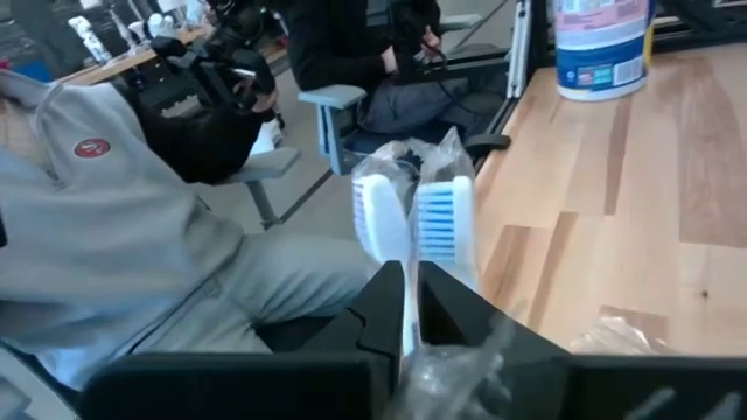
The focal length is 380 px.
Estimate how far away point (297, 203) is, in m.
2.239
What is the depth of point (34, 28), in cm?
345.2
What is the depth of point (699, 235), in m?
0.284
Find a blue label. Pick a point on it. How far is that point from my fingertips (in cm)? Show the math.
Where the fingertips would meet: at (410, 276), depth ≈ 10.9 cm
Blue label: at (608, 68), depth ≈ 45.9 cm
Ahead = object depth − fingertip depth = 45.9 − 10.9 = 35.0 cm
Right of the fingertips ≈ 27.6 cm
Down from the fingertips ≈ -19.4 cm
Total distance = √(ahead² + right² + down²) = √(35.0² + 27.6² + (-19.4)²) = 48.6 cm
